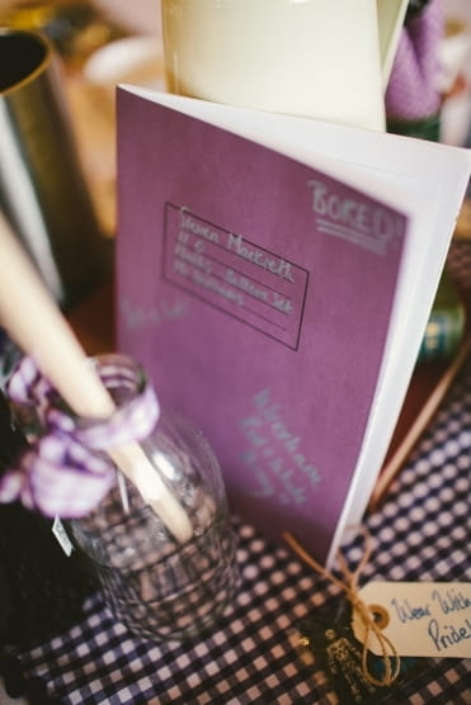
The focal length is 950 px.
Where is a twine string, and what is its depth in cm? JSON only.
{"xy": [357, 607], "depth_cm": 45.9}
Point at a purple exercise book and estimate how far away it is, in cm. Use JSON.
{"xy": [254, 310], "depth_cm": 43.5}
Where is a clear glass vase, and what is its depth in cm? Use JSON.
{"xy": [146, 540], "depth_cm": 49.0}
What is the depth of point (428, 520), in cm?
50.1
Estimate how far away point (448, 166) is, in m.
0.373
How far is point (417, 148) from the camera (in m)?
0.378
